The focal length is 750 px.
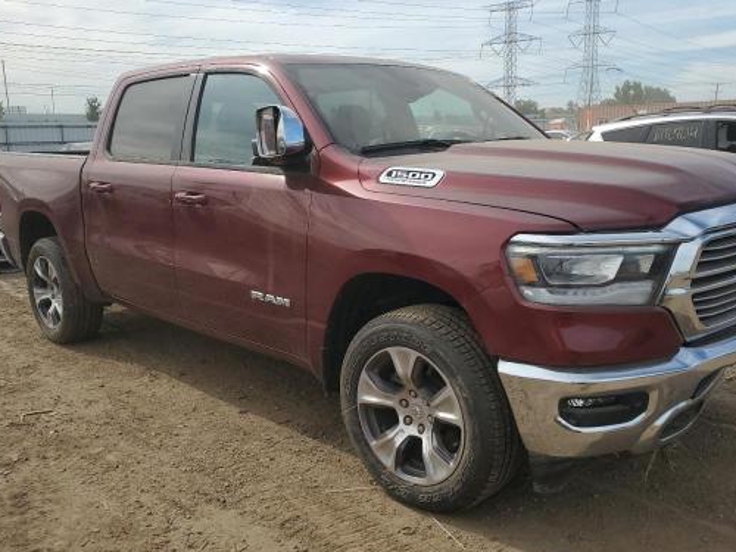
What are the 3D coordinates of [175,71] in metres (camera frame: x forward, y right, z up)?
(4.49, -1.14, 1.21)

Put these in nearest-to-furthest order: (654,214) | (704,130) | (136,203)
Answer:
1. (654,214)
2. (136,203)
3. (704,130)

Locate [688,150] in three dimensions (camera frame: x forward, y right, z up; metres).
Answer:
(3.37, 1.45, 0.57)

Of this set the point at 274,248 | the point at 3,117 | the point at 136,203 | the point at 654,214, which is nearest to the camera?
the point at 654,214

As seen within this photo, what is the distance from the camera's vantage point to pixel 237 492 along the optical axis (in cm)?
336

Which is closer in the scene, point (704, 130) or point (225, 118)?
point (225, 118)

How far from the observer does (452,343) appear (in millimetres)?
2852

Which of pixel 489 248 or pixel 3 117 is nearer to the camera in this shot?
pixel 489 248

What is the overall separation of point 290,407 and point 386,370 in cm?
127

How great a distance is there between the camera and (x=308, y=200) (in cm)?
340

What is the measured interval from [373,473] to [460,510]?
44 centimetres

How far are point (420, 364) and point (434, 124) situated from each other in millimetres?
1442

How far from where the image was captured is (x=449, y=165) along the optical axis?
3122 millimetres

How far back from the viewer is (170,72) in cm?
455

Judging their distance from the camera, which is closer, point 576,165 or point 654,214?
point 654,214

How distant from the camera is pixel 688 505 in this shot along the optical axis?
3094mm

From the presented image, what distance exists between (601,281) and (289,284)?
1524mm

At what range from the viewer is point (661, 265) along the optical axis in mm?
2534

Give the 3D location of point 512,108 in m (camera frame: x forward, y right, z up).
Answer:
(4.73, 0.92, 1.06)

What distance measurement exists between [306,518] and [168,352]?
2.70m

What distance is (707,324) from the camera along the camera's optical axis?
2686mm

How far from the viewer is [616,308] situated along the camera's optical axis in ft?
8.29

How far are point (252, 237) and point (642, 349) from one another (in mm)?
1928
